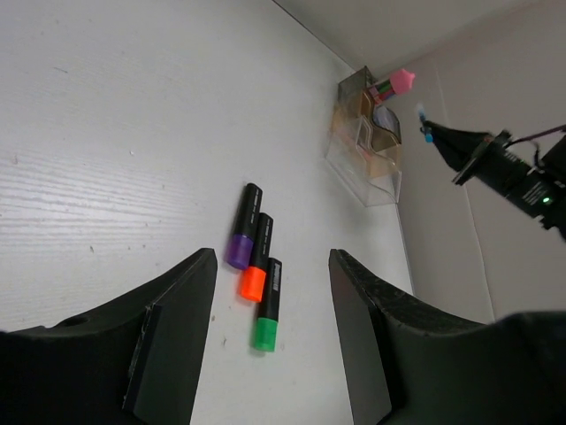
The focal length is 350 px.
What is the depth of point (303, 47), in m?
0.626
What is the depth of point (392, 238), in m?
0.749
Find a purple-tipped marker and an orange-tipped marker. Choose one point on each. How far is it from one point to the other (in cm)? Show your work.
Purple-tipped marker: at (240, 247), depth ≈ 37.1 cm
Orange-tipped marker: at (254, 274), depth ≈ 37.8 cm
Difference across the image ≈ 3.3 cm
Depth difference = 37.8 - 37.1 = 0.7 cm
Total distance = √(difference across the image² + depth difference²) = √(3.3² + 0.7²) = 3.4 cm
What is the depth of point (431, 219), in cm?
83.0
